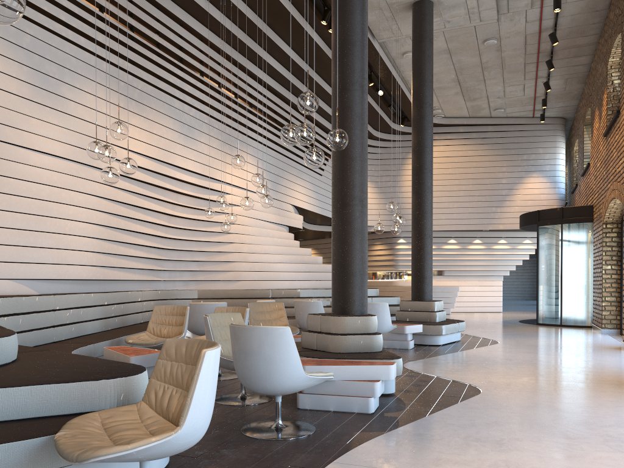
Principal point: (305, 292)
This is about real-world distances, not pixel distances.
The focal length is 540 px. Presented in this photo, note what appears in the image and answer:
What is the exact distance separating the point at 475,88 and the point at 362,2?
32.4 ft

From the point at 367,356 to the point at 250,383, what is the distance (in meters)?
1.67

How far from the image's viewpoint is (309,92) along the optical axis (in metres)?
4.08

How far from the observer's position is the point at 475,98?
14906 mm

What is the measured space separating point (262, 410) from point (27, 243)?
3438mm

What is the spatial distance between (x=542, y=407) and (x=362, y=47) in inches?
151

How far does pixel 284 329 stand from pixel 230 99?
7.86 meters

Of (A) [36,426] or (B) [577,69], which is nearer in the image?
(A) [36,426]

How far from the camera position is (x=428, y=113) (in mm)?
9484

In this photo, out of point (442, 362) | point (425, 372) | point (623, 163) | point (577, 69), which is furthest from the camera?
point (577, 69)

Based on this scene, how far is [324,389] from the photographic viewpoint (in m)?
4.40

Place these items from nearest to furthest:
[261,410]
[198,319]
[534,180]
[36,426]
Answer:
[36,426]
[261,410]
[198,319]
[534,180]

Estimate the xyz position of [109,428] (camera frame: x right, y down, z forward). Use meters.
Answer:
(-0.91, 0.64, 2.51)

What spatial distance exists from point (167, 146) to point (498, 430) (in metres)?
6.49

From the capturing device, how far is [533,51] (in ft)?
39.0

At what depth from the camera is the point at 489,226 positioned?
17.0m

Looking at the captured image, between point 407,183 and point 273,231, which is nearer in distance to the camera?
point 273,231

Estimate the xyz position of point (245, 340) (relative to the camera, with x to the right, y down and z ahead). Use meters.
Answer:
(-0.40, 0.32, 3.55)

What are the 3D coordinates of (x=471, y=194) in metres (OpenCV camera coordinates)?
(5.25, -3.11, 17.05)

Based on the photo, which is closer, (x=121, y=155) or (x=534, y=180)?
(x=121, y=155)

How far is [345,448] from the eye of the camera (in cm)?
338

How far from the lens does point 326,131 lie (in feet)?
48.8

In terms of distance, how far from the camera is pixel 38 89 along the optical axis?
19.8ft
